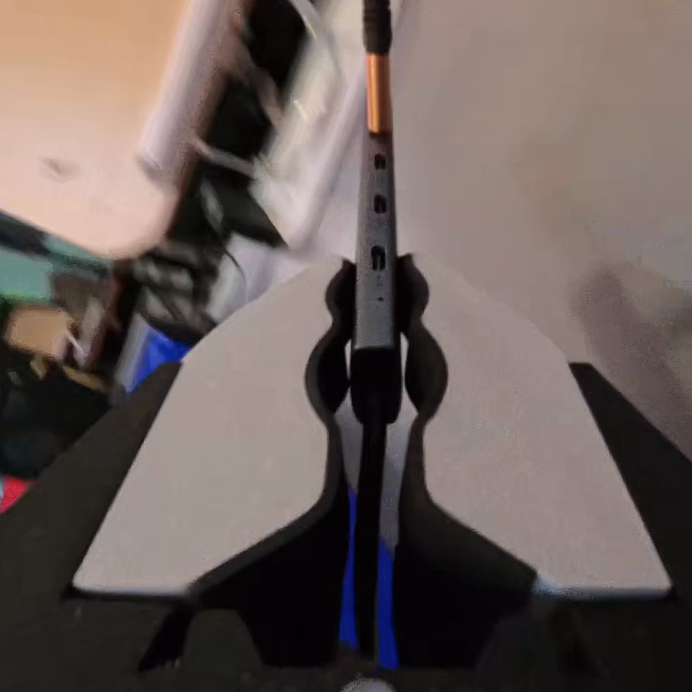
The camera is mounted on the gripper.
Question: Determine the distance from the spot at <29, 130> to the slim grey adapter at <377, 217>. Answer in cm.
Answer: Best guess: 40.3 centimeters.

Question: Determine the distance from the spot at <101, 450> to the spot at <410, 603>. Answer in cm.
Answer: Best guess: 16.7 centimeters.

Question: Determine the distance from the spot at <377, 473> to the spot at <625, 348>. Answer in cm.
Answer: Best guess: 11.8 centimeters.

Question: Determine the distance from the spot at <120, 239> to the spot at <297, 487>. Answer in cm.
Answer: Best guess: 40.7 centimeters.

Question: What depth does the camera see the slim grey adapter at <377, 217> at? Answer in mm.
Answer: It's about 129 millimeters away.

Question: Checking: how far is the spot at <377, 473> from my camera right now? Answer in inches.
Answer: The depth is 4.4 inches.

